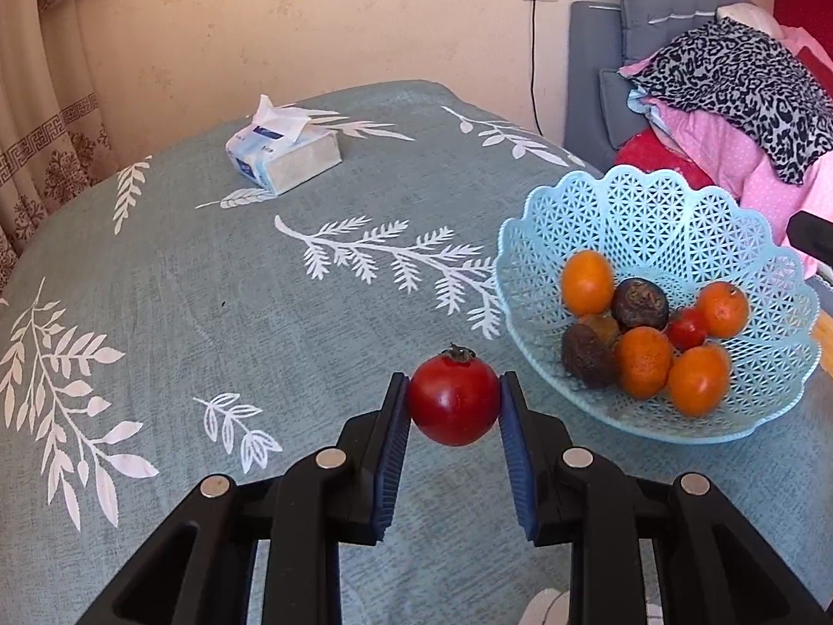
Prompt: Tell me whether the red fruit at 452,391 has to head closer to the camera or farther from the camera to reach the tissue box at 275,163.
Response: Farther

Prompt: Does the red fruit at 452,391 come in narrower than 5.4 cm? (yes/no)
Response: Yes

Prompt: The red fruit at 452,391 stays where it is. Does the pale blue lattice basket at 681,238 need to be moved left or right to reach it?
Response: Left

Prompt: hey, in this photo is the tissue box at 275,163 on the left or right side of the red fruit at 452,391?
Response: Left

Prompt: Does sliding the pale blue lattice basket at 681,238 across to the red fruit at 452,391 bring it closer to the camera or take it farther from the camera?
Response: Closer

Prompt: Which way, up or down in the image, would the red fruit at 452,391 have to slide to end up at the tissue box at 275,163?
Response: Up

